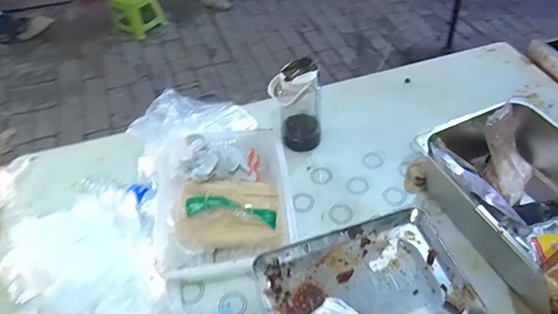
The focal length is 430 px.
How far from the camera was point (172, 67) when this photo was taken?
275.0 centimetres

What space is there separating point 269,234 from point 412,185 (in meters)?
0.36

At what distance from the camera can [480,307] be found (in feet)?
2.20

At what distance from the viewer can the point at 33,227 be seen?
0.93 metres

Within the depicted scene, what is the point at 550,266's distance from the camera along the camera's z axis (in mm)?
669

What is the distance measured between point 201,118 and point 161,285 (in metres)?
0.42

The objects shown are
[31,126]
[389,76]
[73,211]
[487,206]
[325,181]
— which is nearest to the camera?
[487,206]

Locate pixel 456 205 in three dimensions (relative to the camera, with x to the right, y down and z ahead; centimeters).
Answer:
(41.0, 11.1, 96.2)

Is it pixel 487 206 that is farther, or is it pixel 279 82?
pixel 279 82

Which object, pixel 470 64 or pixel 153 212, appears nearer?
pixel 153 212

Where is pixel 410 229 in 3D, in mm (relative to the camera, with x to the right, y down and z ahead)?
(248, 136, 795)

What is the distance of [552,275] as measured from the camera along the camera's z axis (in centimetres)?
64.3

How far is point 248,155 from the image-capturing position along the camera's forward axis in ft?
3.42

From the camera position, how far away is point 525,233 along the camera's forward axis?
0.80 m

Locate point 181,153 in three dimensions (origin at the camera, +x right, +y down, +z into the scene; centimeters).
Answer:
(-21.0, -0.9, 98.7)

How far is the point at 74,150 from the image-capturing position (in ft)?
3.75

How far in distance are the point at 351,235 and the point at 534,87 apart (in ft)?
2.67

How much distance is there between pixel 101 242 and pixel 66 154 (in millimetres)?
331

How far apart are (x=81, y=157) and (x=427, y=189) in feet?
2.77

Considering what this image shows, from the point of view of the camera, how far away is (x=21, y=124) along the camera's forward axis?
8.217ft

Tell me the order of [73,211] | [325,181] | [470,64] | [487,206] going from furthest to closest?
1. [470,64]
2. [325,181]
3. [73,211]
4. [487,206]

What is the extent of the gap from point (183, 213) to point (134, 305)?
18.4 centimetres

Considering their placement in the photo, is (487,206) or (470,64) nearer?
(487,206)
